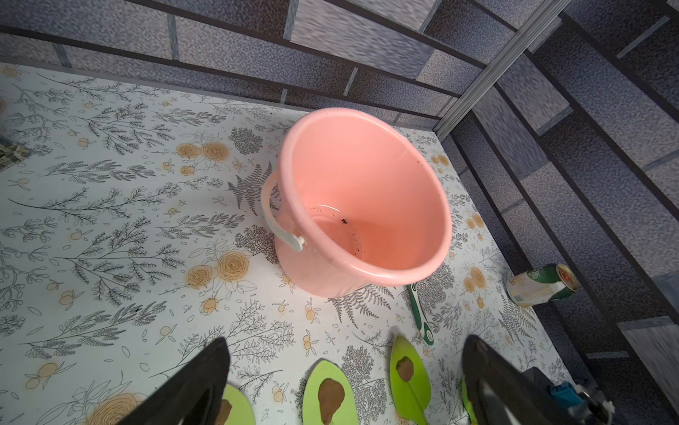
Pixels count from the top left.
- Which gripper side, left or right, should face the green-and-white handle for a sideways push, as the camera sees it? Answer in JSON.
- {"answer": "right"}
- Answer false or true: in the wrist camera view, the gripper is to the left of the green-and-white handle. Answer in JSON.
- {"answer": "true"}
